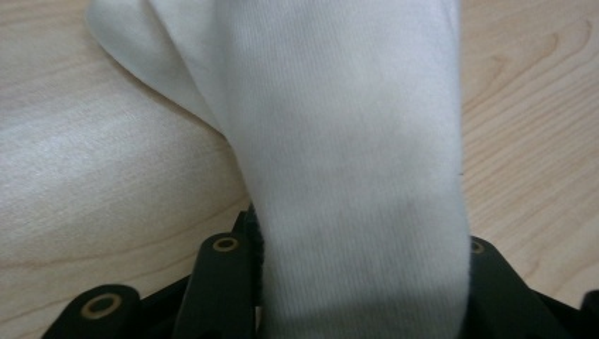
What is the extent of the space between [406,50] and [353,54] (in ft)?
0.036

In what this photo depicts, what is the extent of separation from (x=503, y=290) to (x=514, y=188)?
0.347 feet

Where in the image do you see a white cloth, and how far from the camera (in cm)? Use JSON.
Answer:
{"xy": [353, 177], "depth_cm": 6.4}

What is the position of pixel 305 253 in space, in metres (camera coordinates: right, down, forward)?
(0.001, 0.018, 0.065)

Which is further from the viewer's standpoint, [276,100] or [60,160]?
[60,160]

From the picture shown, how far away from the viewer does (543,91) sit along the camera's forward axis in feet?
0.529

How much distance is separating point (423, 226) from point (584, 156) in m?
0.163

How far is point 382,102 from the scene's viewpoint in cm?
6.4

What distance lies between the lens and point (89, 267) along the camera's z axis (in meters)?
0.091

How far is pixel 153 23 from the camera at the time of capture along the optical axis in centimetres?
9.0

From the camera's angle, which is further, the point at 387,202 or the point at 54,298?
the point at 54,298

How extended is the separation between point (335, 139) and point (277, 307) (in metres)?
0.038

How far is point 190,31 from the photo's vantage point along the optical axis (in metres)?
0.081

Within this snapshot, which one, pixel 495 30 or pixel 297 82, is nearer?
pixel 297 82

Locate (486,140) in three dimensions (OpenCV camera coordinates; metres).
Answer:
(0.089, -0.014, 0.145)

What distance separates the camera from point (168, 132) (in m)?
0.104

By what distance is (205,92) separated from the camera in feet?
0.277

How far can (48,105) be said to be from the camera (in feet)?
0.311
